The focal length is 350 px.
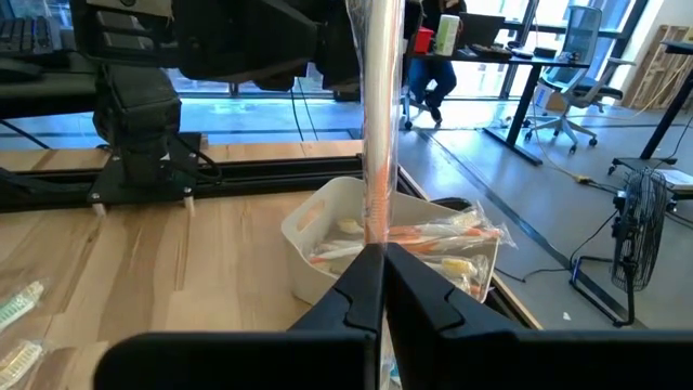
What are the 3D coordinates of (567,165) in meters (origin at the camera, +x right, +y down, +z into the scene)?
(1.777, -0.248, 2.904)

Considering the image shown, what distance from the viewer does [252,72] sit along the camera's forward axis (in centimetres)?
14.7

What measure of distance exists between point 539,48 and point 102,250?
2968 mm

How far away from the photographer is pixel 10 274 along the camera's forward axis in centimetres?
34.8

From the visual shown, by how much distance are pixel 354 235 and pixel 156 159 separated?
281 millimetres

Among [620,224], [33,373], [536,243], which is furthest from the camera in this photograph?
[536,243]

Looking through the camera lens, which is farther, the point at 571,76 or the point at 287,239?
the point at 571,76

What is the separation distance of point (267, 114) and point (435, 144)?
1.47 meters

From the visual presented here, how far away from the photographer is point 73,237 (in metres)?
0.40

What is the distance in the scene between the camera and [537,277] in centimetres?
169.6

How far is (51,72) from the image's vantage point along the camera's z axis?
0.67 metres

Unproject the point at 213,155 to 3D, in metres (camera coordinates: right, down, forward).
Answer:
(-0.236, -0.067, 0.593)

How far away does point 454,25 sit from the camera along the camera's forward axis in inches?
82.26

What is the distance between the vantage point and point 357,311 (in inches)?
2.52

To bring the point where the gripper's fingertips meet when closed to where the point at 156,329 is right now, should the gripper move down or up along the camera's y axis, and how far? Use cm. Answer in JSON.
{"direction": "down", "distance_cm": 10.3}

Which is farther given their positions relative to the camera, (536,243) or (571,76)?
(571,76)

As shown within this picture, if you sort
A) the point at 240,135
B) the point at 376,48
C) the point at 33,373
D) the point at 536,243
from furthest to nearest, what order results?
1. the point at 240,135
2. the point at 536,243
3. the point at 33,373
4. the point at 376,48

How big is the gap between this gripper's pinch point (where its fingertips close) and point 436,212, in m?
0.29

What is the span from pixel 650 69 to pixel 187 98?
497.5 cm

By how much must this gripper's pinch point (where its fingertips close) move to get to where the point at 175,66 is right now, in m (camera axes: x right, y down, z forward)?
(-0.100, -0.083, 0.066)

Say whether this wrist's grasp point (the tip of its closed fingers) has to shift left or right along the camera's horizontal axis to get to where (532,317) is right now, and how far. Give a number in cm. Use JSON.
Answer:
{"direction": "right", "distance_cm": 17.0}

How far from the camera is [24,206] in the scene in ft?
1.41

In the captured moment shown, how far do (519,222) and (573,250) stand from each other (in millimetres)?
316

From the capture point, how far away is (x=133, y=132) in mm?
420

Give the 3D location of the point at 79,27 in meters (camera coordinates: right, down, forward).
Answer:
(-0.119, -0.073, 0.151)

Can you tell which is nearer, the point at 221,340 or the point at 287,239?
the point at 221,340

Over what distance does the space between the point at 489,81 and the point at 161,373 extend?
439.4 centimetres
